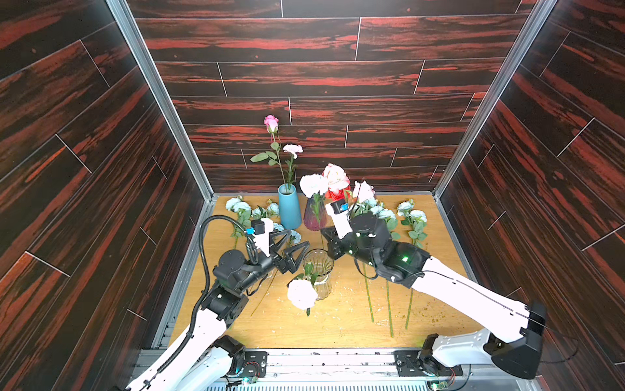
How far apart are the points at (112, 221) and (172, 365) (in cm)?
45.6
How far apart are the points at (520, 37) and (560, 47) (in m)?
0.133
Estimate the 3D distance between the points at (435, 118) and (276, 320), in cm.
97.4
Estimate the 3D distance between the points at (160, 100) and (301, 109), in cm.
50.7
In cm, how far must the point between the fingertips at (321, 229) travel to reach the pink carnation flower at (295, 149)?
36.7
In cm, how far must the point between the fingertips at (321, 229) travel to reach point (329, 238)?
10.9
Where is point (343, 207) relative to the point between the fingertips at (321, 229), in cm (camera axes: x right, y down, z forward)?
4.6, -5.8, -12.3
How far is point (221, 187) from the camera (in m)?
1.238
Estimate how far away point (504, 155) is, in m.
0.828
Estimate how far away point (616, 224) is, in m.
0.520
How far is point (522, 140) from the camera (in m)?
0.752
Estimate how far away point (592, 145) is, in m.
0.563
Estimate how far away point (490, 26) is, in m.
0.717
